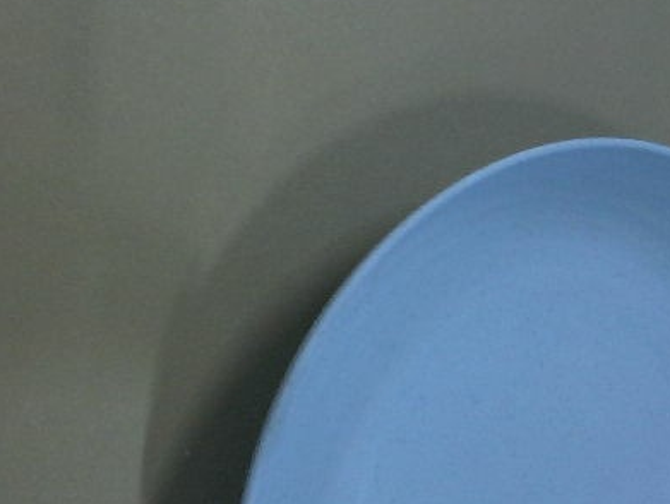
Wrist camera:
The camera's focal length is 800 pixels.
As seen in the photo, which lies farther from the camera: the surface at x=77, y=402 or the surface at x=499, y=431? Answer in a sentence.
In terms of distance to the camera, between the surface at x=77, y=402 and the surface at x=499, y=431 the larger belongs to the surface at x=499, y=431.
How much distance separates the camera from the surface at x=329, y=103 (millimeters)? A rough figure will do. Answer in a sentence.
The z-distance from the camera to the surface at x=329, y=103 is 213 millimetres.
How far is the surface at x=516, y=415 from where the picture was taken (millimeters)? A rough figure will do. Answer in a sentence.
Along the camera's viewing axis, the surface at x=516, y=415 is 243 millimetres out.
